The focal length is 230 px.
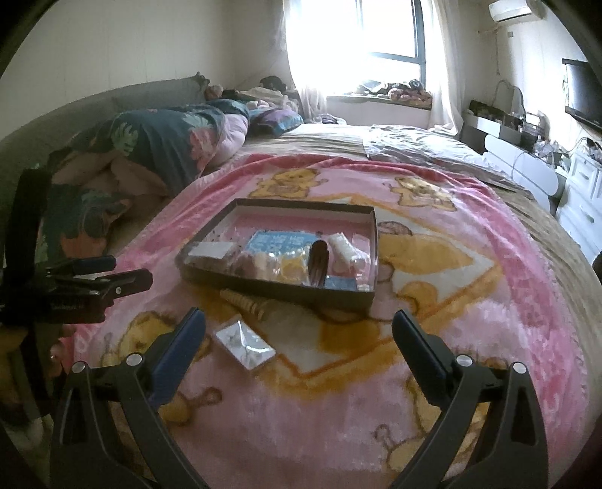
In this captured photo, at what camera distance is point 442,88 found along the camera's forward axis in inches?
70.72

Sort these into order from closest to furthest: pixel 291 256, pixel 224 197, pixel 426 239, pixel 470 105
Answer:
pixel 291 256, pixel 426 239, pixel 224 197, pixel 470 105

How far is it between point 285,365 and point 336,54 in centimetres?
324.4

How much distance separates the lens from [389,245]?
15.29 inches

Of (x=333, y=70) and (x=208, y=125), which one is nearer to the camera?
(x=208, y=125)

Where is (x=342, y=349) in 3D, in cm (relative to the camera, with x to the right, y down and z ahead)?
(4.9, 11.5, 23.9)

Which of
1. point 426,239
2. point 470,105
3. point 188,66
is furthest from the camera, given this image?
point 470,105

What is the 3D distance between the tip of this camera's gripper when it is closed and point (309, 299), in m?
0.16

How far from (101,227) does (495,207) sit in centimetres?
107.0

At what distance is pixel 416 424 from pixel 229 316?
0.846 feet

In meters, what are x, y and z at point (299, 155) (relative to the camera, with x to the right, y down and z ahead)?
(0.002, -0.320, 0.763)

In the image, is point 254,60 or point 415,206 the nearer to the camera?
point 415,206

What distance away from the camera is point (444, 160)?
2.466 feet

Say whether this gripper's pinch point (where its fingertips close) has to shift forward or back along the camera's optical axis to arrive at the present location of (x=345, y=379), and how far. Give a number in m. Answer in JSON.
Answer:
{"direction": "forward", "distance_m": 0.078}

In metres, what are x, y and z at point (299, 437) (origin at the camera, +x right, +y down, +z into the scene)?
(0.001, 0.175, 0.160)

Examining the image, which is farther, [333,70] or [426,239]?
[333,70]

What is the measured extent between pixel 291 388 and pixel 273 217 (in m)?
0.35

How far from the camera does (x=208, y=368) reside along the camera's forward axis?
8.55 inches

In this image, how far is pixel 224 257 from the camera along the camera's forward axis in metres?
0.32

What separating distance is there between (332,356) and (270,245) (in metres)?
0.23

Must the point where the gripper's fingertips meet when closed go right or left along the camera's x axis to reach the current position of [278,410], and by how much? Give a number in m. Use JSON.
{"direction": "left", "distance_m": 0.021}

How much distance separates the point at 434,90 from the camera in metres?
1.93

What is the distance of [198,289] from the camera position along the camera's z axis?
1.081 feet

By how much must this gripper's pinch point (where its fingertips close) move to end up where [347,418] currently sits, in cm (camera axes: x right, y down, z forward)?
(4.5, 12.6, 4.2)

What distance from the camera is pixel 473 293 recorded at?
278mm

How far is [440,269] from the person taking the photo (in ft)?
1.08

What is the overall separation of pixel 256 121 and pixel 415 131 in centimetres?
112.9
